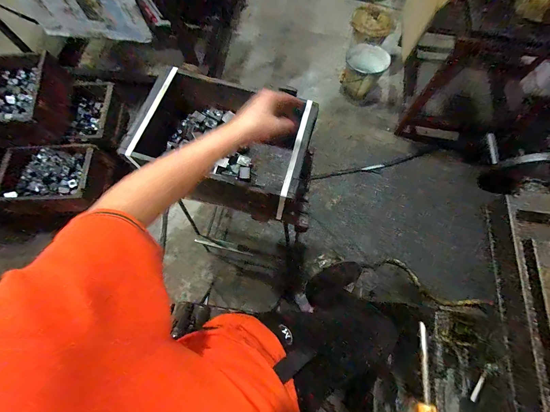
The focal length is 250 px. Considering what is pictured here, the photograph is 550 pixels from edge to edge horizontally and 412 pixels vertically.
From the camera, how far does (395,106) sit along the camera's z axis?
148.6 cm

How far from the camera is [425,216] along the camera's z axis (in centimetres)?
136.4

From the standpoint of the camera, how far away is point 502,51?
1146 mm

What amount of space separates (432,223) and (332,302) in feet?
2.49

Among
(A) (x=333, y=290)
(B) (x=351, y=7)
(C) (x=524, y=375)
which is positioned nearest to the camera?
(C) (x=524, y=375)

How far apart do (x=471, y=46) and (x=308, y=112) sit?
4.049 feet

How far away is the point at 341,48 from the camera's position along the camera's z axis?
1.56 m

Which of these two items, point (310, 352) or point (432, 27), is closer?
point (310, 352)

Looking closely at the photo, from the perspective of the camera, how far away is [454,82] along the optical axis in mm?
1295

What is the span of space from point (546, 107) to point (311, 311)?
1426 mm

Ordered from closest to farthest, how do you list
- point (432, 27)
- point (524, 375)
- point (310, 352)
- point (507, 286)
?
point (524, 375) → point (507, 286) → point (310, 352) → point (432, 27)

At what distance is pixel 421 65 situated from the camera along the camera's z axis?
132.8 centimetres

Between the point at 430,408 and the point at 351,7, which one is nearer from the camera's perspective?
the point at 430,408

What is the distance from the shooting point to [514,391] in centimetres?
37.9

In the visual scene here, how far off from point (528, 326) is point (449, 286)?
3.200 feet

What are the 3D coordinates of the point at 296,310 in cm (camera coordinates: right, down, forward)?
(9.4, 44.8, 105.9)

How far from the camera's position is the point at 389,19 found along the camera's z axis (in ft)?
4.87

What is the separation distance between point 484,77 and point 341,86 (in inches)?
28.46

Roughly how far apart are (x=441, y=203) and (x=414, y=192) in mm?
142

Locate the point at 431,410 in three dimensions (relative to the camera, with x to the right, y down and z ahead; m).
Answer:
(0.161, 0.211, 0.254)

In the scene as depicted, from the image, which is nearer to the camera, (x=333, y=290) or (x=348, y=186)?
(x=333, y=290)

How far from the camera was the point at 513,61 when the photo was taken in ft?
3.76

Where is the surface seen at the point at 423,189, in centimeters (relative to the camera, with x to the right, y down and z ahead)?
(82.6, -9.4, 137.6)
